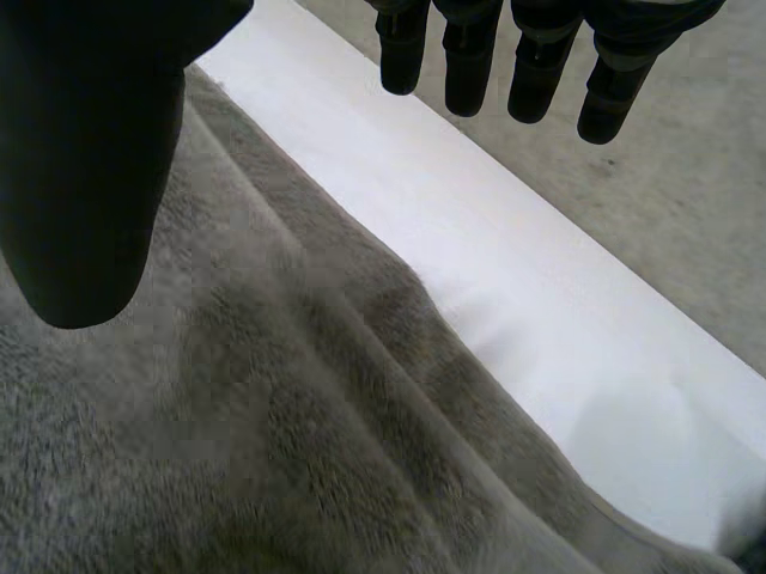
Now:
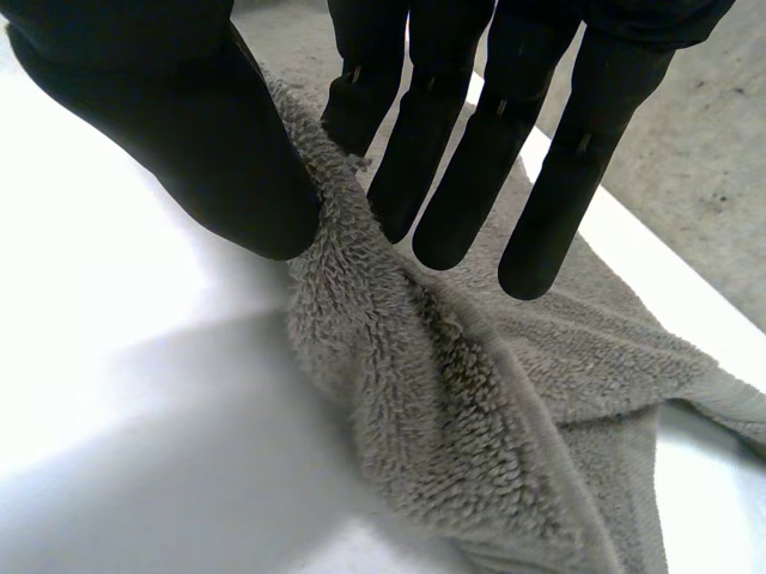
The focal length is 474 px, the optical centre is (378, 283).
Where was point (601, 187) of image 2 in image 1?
[496, 161]
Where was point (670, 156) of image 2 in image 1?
[557, 122]
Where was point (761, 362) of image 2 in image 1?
[649, 330]
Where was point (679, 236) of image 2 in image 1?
[575, 205]
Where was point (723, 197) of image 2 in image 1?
[611, 160]
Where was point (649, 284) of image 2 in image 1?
[522, 259]
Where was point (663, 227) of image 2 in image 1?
[559, 198]
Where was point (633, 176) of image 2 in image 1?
[525, 147]
